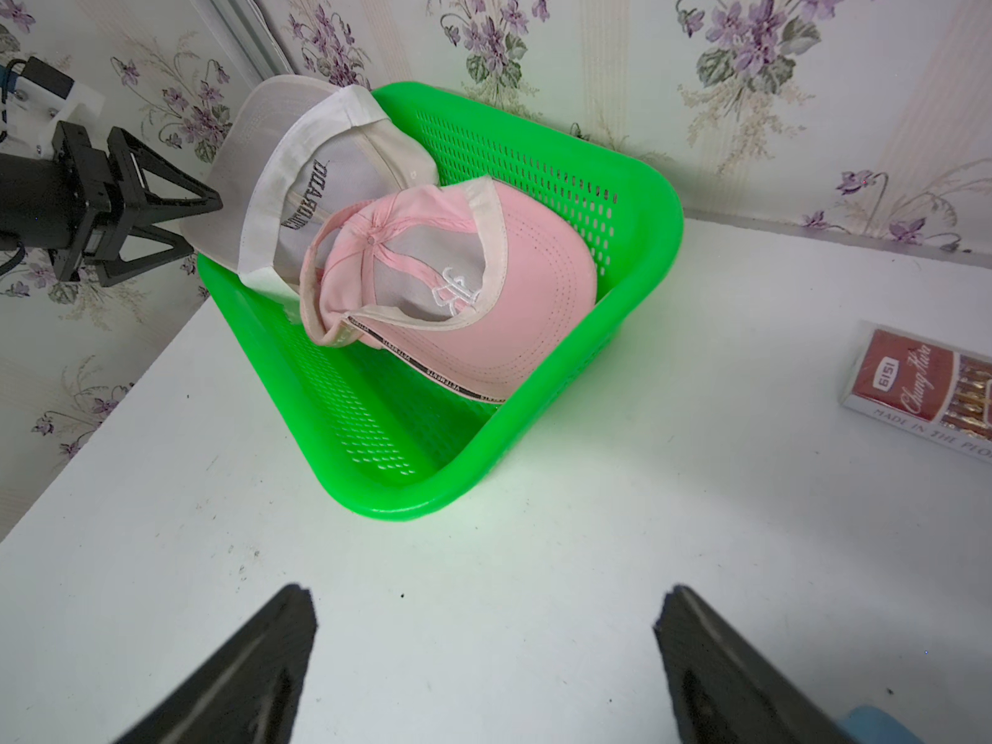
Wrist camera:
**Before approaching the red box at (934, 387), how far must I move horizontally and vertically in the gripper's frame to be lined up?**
0.256m to the right / 0.025m down

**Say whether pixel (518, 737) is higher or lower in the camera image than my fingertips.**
lower

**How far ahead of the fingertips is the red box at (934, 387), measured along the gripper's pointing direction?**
about 0.145m

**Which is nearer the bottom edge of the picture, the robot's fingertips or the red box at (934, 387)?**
the robot's fingertips

